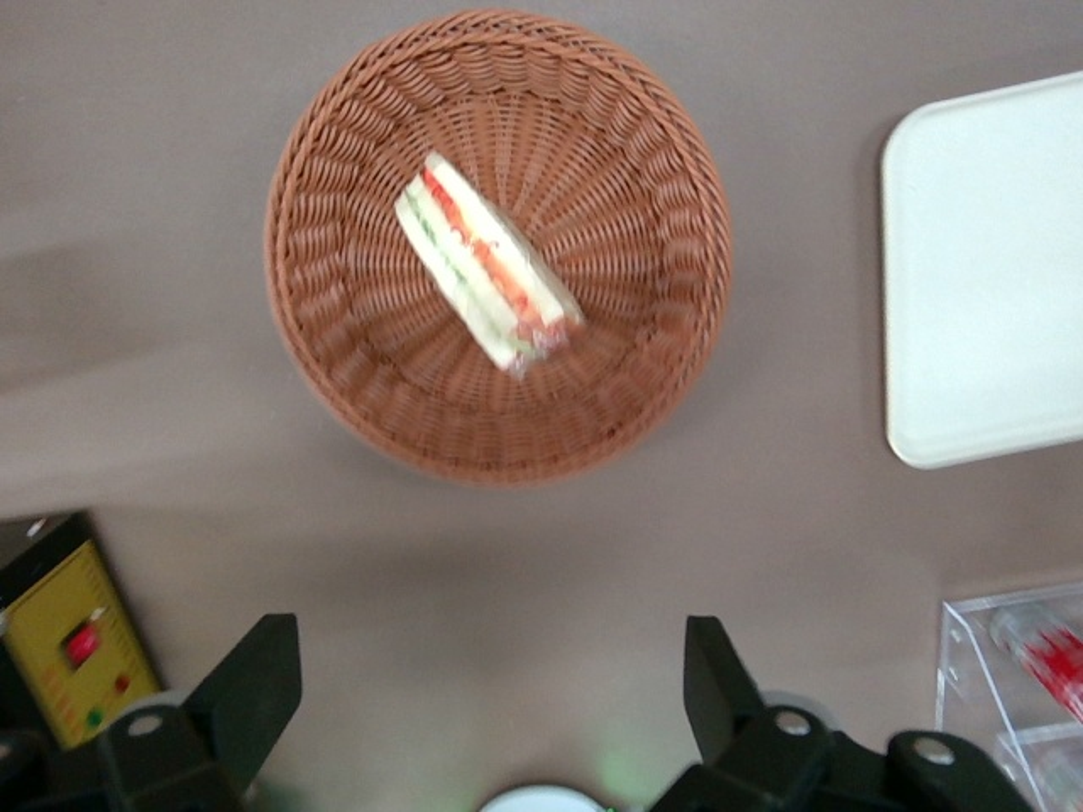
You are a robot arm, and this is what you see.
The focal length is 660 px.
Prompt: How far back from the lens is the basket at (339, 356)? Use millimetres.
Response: 450 mm

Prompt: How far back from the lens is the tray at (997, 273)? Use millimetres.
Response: 474 mm

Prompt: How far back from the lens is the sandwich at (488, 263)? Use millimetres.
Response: 369 mm

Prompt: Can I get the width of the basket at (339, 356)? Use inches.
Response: 11.3 in

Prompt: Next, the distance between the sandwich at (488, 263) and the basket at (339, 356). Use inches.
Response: 5.6 in

